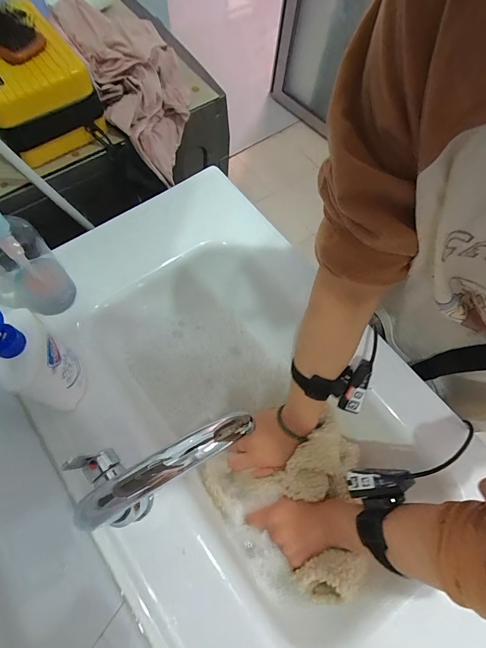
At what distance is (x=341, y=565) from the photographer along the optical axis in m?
0.408

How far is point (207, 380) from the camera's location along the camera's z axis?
0.564 m

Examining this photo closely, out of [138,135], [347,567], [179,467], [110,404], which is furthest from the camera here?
[138,135]

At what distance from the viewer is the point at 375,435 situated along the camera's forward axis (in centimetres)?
49.1

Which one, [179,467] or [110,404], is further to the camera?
[110,404]

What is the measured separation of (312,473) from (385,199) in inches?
14.25

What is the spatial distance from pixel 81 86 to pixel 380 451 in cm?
68.6

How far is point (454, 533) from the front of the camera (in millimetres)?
284

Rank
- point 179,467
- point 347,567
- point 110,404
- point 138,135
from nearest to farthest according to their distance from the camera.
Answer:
1. point 179,467
2. point 347,567
3. point 110,404
4. point 138,135

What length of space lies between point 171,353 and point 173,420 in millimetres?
112

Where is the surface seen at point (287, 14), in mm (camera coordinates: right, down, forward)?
(216, -1569, 1803)

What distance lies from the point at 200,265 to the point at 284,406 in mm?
268

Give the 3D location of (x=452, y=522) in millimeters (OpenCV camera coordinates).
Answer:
(179, 173, 293)

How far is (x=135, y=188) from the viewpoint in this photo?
0.602 metres

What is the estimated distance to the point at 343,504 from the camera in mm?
441

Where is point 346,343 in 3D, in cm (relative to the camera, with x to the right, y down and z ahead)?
(12.0, 2.5, 40.0)

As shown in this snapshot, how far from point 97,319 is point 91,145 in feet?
0.953

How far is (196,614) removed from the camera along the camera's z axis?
397 millimetres

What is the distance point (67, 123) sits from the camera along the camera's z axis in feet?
1.661

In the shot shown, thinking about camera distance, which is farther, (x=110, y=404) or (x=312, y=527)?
(x=110, y=404)

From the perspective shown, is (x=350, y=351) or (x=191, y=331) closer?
(x=350, y=351)

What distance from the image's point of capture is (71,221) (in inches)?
22.86

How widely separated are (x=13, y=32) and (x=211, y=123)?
326 millimetres
